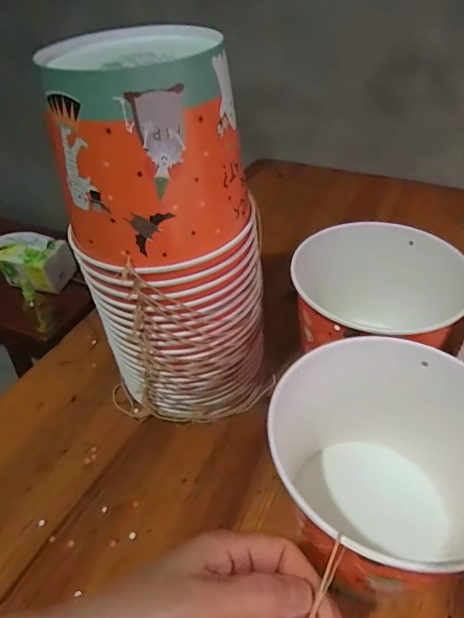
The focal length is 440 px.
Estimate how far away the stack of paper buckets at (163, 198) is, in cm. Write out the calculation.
Edge pixels: (123, 27), (201, 420)
Actual size: about 36.1 cm
Apparent size = sqrt((201 - 123)^2 + (420 - 27)^2) = 401 px
Depth = focal length * actual size / apparent size = 440 * 36.1 / 401 = 39.6 cm
